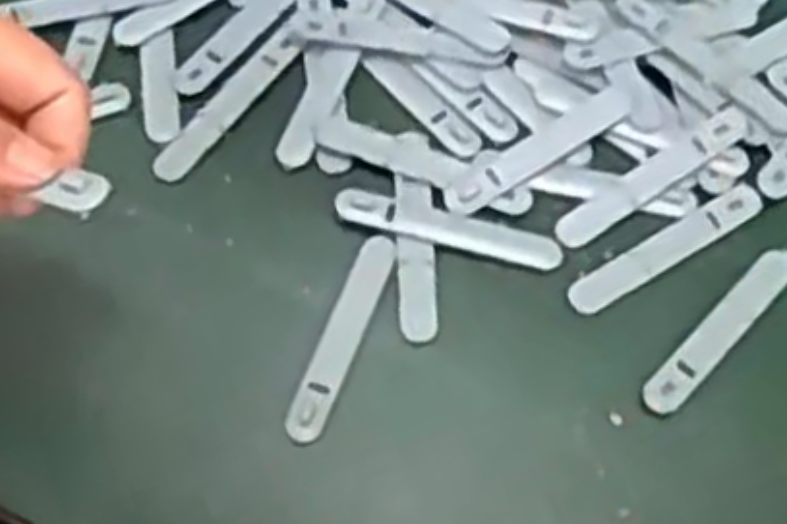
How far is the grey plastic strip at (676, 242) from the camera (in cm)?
53.1
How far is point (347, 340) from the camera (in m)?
0.507
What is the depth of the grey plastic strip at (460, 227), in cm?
52.9
